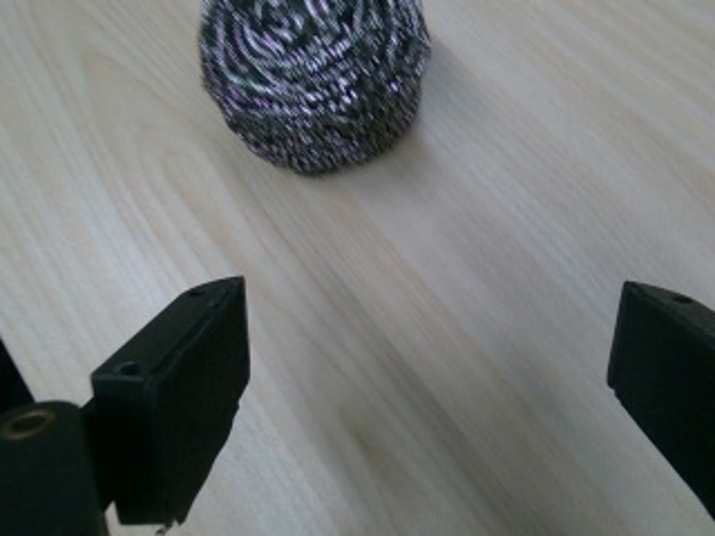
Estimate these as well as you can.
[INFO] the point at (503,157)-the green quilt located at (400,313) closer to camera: can't see any green quilt
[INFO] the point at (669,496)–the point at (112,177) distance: 7.1 in
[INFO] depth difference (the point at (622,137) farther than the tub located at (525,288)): not visible
